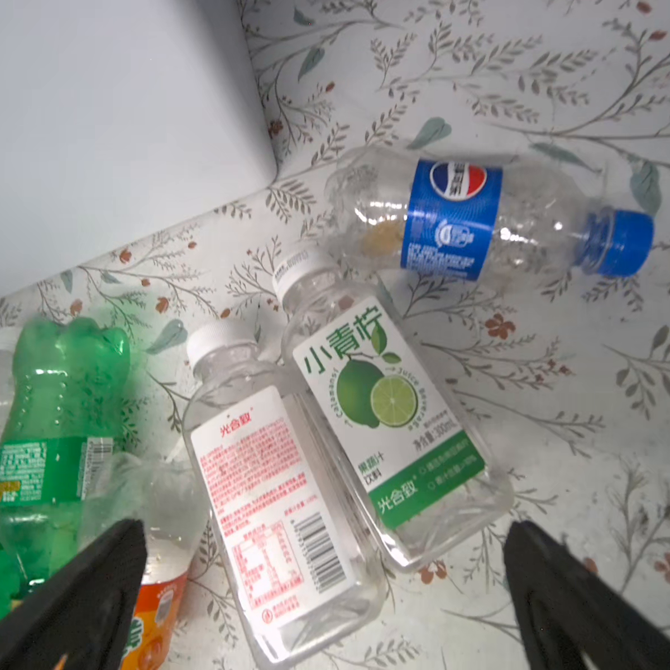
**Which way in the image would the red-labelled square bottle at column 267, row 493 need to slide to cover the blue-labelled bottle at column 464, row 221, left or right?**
right

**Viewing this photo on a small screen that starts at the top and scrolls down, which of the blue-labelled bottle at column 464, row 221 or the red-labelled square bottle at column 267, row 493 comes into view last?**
the red-labelled square bottle

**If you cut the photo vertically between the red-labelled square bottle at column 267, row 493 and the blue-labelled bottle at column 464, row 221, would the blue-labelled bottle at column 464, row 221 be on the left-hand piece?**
no

